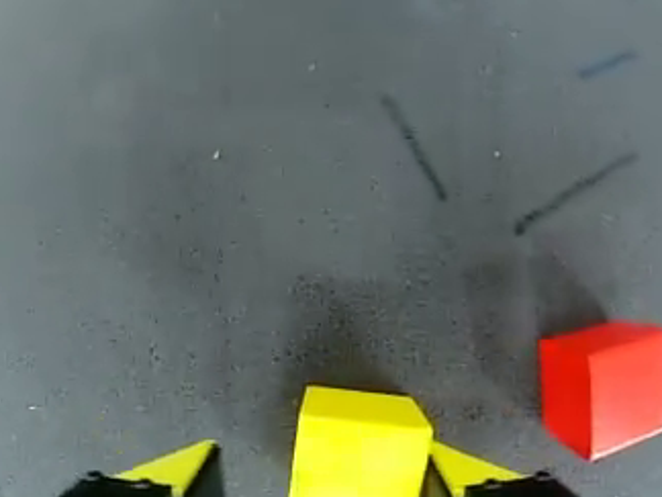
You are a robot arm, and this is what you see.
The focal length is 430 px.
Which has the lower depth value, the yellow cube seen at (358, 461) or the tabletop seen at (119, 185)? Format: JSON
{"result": "yellow cube"}
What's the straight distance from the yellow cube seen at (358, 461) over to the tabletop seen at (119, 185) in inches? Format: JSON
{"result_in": 4.1}
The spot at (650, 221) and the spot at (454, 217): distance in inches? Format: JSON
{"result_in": 2.9}
